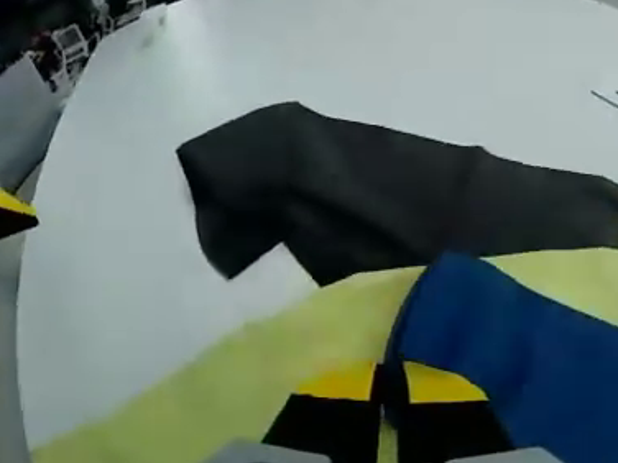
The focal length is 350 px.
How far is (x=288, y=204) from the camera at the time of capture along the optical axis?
20.7 cm

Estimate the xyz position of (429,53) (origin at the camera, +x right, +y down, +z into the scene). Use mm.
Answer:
(131, -204, 340)

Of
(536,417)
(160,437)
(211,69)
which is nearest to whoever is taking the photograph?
(536,417)

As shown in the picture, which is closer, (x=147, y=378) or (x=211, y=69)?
(x=147, y=378)

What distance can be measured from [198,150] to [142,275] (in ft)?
0.31

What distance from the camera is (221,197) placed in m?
0.22

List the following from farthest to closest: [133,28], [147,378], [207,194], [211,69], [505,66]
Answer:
[133,28]
[211,69]
[505,66]
[207,194]
[147,378]

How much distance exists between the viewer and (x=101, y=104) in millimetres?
461

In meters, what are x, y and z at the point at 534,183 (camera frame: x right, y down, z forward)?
(0.142, -0.029, 0.185)

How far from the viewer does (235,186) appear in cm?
21.9

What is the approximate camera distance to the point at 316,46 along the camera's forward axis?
0.41 m

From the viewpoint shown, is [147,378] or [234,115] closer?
[147,378]

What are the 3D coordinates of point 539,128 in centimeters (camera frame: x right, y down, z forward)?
(18.0, -8.1, 22.2)

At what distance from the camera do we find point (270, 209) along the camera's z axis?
8.35 inches

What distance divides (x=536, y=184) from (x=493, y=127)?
0.237ft

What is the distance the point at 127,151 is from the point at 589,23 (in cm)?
74.7

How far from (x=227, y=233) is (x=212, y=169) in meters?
0.04

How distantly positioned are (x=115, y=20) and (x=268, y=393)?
5.39 meters

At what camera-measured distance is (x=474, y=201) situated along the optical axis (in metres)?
0.19

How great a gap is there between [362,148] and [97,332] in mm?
221

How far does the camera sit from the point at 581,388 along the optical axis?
4.06 inches

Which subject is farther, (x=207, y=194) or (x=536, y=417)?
(x=207, y=194)

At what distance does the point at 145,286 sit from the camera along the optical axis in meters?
0.20
